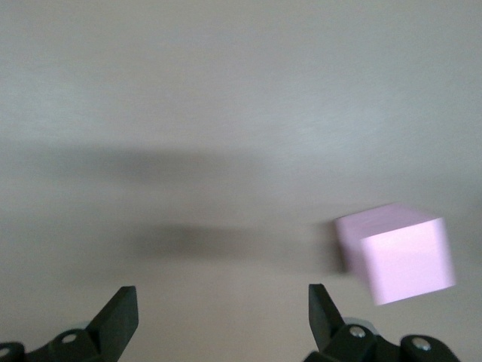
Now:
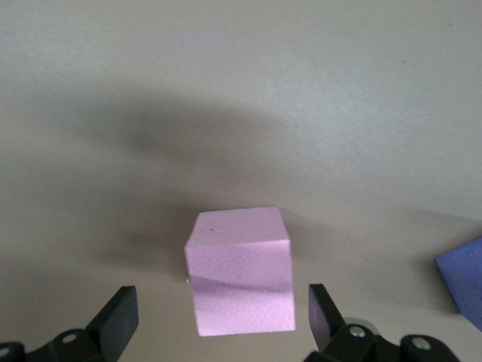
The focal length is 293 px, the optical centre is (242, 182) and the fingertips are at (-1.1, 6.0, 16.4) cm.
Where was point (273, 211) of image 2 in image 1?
[398, 206]
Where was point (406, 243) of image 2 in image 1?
out of view
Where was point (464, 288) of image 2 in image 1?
out of view
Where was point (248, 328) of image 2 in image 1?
[417, 290]
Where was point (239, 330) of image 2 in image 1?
[411, 293]
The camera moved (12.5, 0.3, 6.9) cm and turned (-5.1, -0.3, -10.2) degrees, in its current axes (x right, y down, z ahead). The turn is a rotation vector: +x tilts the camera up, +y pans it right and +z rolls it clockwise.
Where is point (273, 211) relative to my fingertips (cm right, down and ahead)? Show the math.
Same point in image 1: (398, 206)
Lens distortion: small
Without the rotation = (398, 206) rotated by (5.1, 0.3, 10.2) degrees = (394, 207)
Disparity in x = 394 - 273 = 121 px
Pixels from centre = 394 - 242 = 152 px
Depth = (focal length · move right - pixels from centre · move ahead) / disparity = (293 · 12.5 - 152 · 6.9) / 121 = (3662.5 - 1048.8) / 121 = 2613.7 / 121 = 21.6 cm
Right of the camera = (x - centre x) · depth / focal length = (273 - 242) · 21.6 / 293 = 2.3 cm
Down from the camera = (y - centre y) · depth / focal length = (211 - 182) · 21.6 / 293 = 2.1 cm
Offset = (right, down, depth) - fingertips = (2.3, 2.1, 21.6) - (-1.1, 6.0, 16.4) = (3.4, -3.9, 5.2) cm
Between the fingers? no
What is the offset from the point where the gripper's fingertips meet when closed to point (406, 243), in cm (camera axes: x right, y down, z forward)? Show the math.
Same point in image 1: out of view, so can't triangulate
Depth by eye ≈ 22.8 cm
Right of the camera = (x - centre x) · depth / focal length = (406 - 242) · 22.8 / 293 = 12.8 cm
Down from the camera = (y - centre y) · depth / focal length = (243 - 182) · 22.8 / 293 = 4.7 cm
Offset = (right, down, depth) - fingertips = (12.8, 4.7, 22.8) - (-1.1, 6.0, 16.4) = (13.9, -1.3, 6.4) cm
Between the fingers? no
